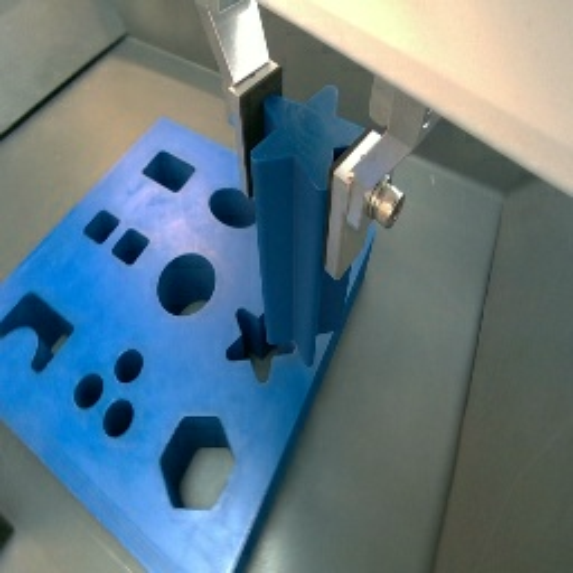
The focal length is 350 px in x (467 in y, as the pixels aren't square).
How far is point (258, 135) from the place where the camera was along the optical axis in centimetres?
14.2

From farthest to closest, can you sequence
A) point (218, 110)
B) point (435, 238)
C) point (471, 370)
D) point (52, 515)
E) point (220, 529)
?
point (218, 110) > point (435, 238) > point (471, 370) > point (52, 515) > point (220, 529)

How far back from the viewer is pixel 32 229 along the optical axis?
34.7 centimetres

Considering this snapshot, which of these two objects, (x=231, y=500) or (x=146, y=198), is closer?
(x=231, y=500)

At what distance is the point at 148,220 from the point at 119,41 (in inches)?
13.53

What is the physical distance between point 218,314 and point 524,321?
0.219 m

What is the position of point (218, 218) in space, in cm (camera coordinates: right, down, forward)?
(-5.6, -4.6, 31.5)

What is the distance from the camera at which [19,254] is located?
0.332 m

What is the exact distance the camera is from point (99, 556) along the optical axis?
223mm

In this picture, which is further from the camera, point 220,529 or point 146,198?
point 146,198

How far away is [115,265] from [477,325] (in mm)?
302

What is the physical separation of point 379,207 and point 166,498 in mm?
168

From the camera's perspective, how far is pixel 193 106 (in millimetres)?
437

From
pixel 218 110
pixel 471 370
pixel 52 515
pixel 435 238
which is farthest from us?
pixel 218 110

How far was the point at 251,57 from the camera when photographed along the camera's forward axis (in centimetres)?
13.2

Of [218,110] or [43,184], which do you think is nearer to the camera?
[43,184]

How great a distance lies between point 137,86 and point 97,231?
0.233 metres

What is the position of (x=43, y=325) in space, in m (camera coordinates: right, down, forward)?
(-0.189, 0.024, 0.277)

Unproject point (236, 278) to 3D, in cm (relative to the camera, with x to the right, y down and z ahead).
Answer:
(-3.3, -0.4, 26.0)

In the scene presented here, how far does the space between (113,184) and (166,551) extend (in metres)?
0.229

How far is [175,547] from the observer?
184 mm

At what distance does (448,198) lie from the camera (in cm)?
36.7

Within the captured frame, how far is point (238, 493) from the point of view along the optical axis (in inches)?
7.71
